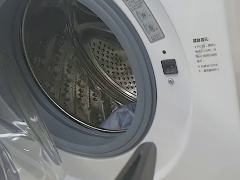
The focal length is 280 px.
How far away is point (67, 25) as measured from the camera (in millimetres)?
792

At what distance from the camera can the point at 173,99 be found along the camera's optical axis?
1.340ft

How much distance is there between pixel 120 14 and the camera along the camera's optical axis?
0.40 m

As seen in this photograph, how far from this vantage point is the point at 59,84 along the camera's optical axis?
75.3cm

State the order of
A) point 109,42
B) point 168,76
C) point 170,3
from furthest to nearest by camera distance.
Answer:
point 109,42 → point 168,76 → point 170,3

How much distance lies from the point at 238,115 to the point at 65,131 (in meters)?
0.36

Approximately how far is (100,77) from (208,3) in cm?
55.1

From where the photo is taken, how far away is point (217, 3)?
0.30 metres

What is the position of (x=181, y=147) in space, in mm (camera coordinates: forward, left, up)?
(425, -95, -92)

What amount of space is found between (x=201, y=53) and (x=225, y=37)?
38 mm

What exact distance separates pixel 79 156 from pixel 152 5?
340 millimetres

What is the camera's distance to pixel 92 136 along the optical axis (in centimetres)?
59.8

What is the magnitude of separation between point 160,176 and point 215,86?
20.6cm

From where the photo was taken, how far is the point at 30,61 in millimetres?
624

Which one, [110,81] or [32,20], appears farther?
[110,81]

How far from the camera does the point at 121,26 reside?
1.304ft

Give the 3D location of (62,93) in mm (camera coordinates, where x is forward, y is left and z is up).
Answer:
(753, 138, -10)

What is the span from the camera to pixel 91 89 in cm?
80.7

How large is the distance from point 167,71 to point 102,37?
1.361ft

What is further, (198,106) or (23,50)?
(23,50)

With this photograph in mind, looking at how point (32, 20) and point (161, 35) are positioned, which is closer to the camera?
point (161, 35)

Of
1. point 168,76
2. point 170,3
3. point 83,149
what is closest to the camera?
point 170,3

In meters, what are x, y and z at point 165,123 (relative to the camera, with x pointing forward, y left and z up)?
(0.437, -0.070, -0.054)
